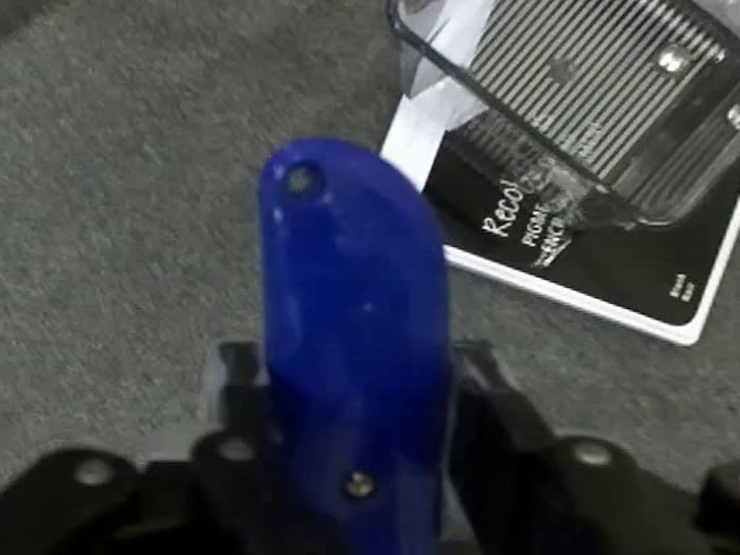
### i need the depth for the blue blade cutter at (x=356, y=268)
about 15.0cm

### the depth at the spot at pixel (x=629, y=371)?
about 37.2cm

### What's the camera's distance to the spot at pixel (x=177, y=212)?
about 36.7cm

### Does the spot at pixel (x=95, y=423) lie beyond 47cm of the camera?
no

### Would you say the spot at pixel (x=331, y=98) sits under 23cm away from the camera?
no

